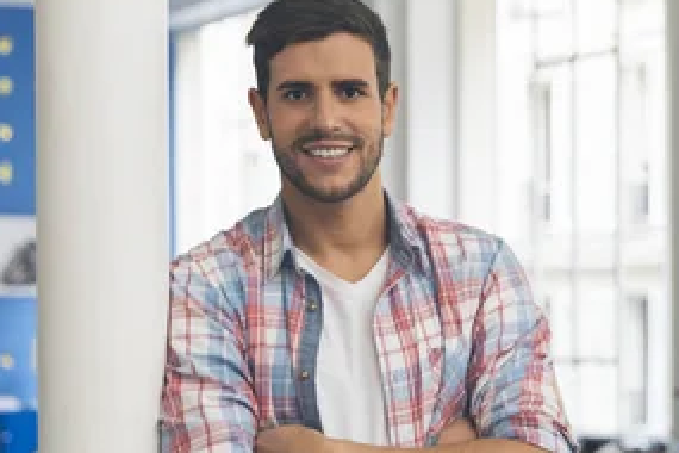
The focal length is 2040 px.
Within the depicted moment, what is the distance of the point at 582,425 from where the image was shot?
11.7 metres

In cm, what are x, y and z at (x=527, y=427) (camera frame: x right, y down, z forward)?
(22, 23, 236)

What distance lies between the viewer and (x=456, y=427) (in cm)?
239

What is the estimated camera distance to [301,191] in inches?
93.5

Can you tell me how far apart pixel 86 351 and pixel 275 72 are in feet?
1.30

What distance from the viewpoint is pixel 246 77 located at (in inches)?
652

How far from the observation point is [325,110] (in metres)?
2.33

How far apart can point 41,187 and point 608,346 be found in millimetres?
9281

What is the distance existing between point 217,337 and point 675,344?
773 cm

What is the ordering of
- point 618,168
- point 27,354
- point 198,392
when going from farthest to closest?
1. point 27,354
2. point 618,168
3. point 198,392

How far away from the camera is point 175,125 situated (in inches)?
676

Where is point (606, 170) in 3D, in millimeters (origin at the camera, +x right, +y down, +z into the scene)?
(1515, -320, 11533)

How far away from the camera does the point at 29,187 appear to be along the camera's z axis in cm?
1803

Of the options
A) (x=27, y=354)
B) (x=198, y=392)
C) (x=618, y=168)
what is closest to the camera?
(x=198, y=392)

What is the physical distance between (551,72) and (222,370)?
9.85 meters

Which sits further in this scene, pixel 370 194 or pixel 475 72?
pixel 475 72

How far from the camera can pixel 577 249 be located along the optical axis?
11774mm

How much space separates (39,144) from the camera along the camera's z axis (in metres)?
2.46

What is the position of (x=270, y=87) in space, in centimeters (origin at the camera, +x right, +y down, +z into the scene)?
(-8, -16, 238)

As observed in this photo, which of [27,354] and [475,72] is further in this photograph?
[27,354]

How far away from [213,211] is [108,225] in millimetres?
14544

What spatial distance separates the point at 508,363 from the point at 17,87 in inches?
625

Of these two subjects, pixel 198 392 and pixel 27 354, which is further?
pixel 27 354
